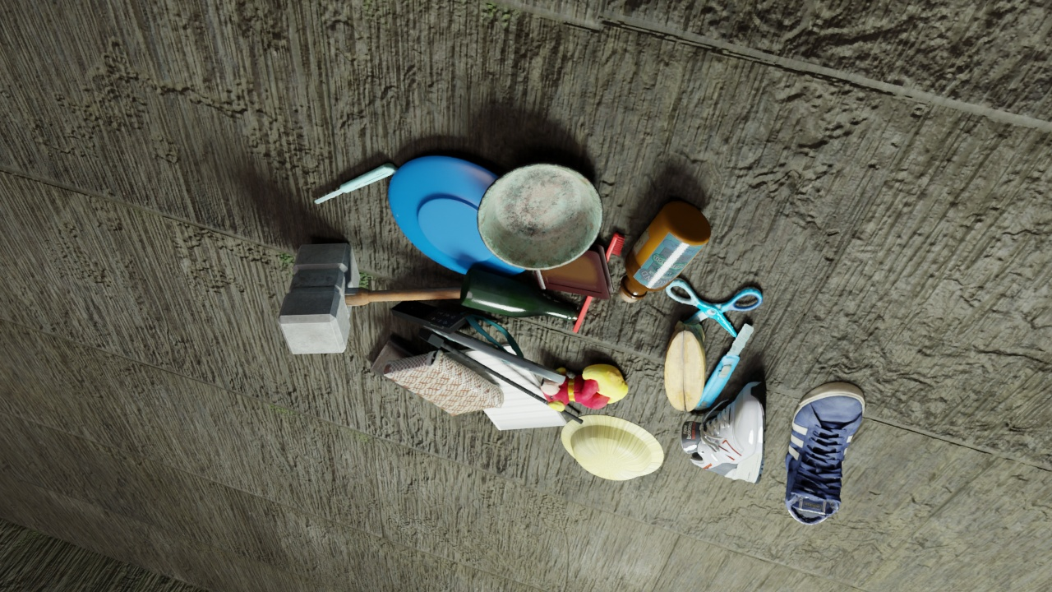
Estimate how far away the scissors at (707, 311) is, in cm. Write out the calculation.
Edge pixels: (664, 291), (762, 302)
Actual size parallel to the image plane ~ 13.4 cm
Size in pixels = sqrt((762 - 664)**2 + (302 - 291)**2) = 99 px
Focal length ~ 750 px
Distance from the camera = focal length * actual size / size in pixels = 750 * 13.4 / 99 = 101.5 cm
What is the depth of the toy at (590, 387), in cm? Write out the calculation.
Edge pixels: (543, 393), (627, 383)
Actual size parallel to the image plane ~ 13.5 cm
Size in pixels = sqrt((627 - 543)**2 + (393 - 383)**2) = 85 px
Distance from the camera = focal length * actual size / size in pixels = 750 * 13.5 / 85 = 119.1 cm
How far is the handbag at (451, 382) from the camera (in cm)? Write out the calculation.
Edge pixels: (384, 370), (503, 401)
Actual size parallel to the image plane ~ 20.7 cm
Size in pixels = sqrt((503 - 384)**2 + (401 - 370)**2) = 123 px
Distance from the camera = focal length * actual size / size in pixels = 750 * 20.7 / 123 = 126.2 cm
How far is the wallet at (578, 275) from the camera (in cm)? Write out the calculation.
Edge pixels: (535, 272), (608, 272)
Actual size parallel to the image plane ~ 10.0 cm
Size in pixels = 608 - 535 = 73 px
Distance from the camera = focal length * actual size / size in pixels = 750 * 10.0 / 73 = 102.7 cm
